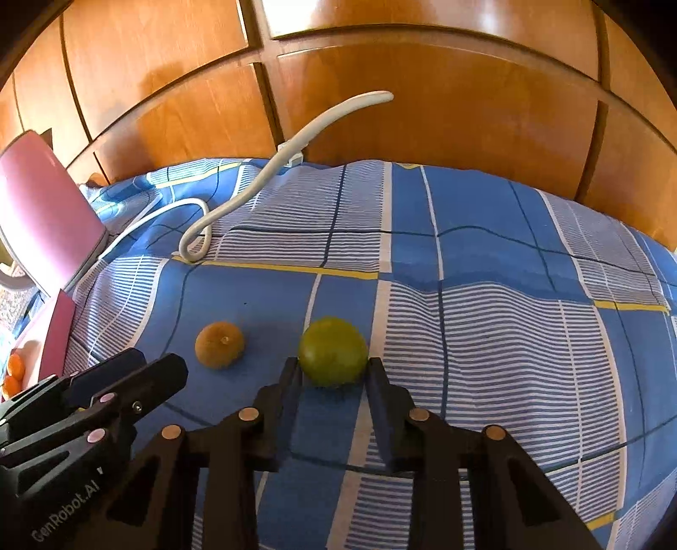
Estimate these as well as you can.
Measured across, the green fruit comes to 3.1 cm.
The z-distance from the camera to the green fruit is 10.8 cm.
